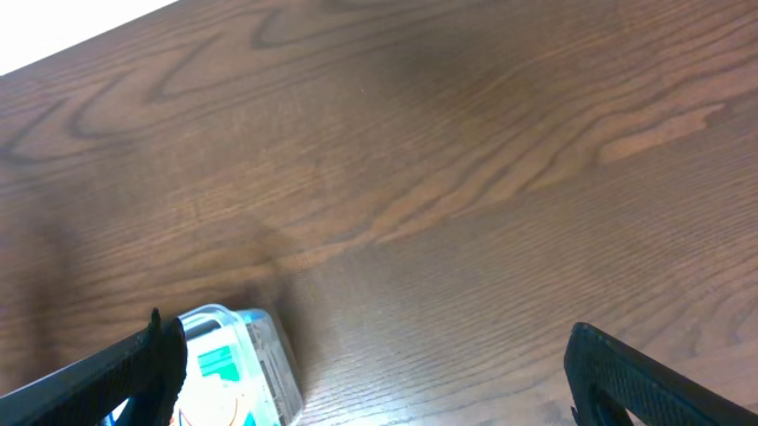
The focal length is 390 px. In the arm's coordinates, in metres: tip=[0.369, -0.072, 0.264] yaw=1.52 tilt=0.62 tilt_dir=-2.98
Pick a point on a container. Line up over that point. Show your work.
Container: at (241, 392)
Where the gripper would land: (420, 299)
Error right in the picture ≈ -0.143 m
Error up in the picture ≈ -0.074 m
Picture right, in the arm's axes = (cos(yaw), sin(yaw)) = (cos(1.52), sin(1.52)) = (0.051, 0.999)
Picture up, in the arm's axes = (-sin(yaw), cos(yaw)) = (-0.999, 0.051)
Move = error right × picture right + error up × picture up = -0.143 × (0.051, 0.999) + (-0.074) × (-0.999, 0.051) = (0.067, -0.147) m
Goal = tip + move = (0.369, -0.072) + (0.067, -0.147) = (0.436, -0.219) m
Length of the move = √(0.067² + (-0.147)²) = 0.162 m
Lined up already (within 0.02 m)? 0.162 ≥ 0.02, so no
